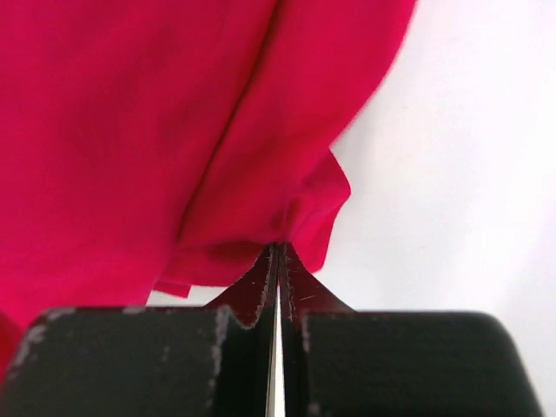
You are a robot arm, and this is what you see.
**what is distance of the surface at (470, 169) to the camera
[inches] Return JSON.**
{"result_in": 6.8}

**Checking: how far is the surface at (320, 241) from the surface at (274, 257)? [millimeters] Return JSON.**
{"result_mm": 50}

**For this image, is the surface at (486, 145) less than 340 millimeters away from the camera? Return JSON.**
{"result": true}

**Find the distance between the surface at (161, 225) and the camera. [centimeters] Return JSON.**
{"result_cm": 13.7}

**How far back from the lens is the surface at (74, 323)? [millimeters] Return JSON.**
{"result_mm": 34}

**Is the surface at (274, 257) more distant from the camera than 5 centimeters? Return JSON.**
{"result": true}

